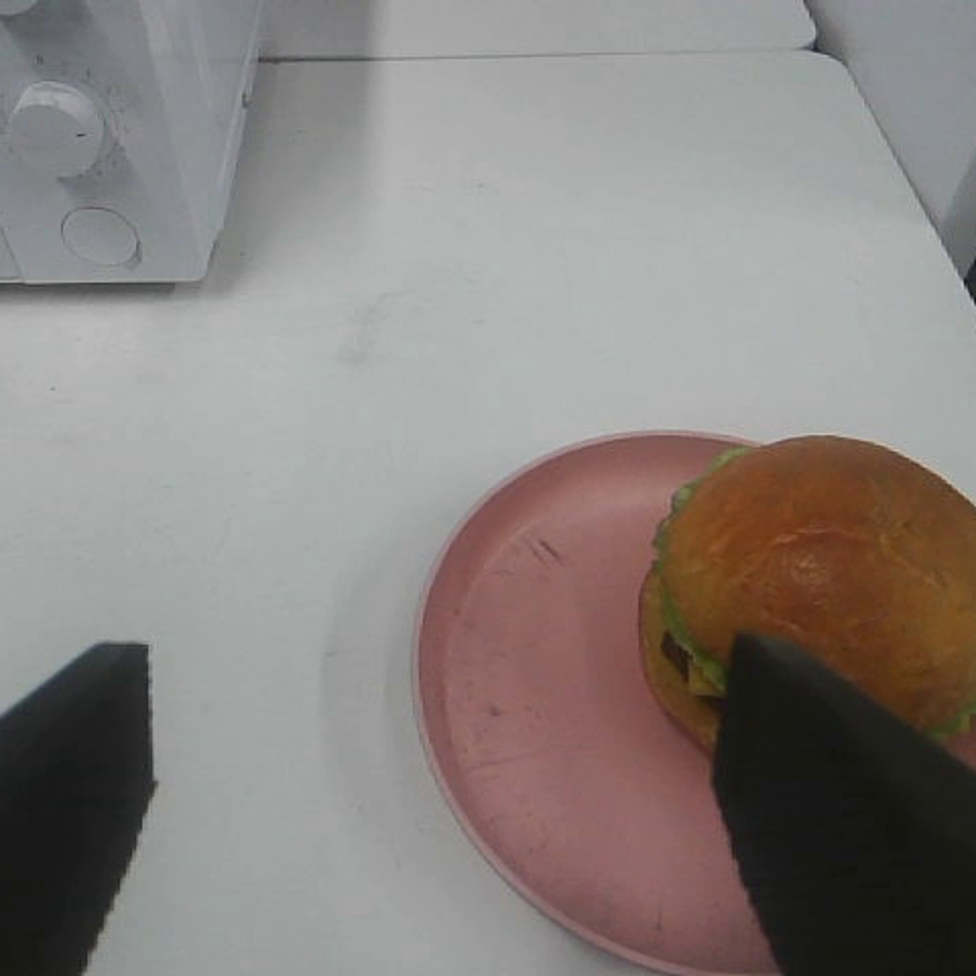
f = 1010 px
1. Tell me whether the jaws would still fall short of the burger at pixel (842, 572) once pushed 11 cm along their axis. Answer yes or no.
Yes
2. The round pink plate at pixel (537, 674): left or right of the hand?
Right
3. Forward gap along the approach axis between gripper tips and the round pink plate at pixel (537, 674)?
22.4 cm
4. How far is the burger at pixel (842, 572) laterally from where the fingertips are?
12.2 cm to the right
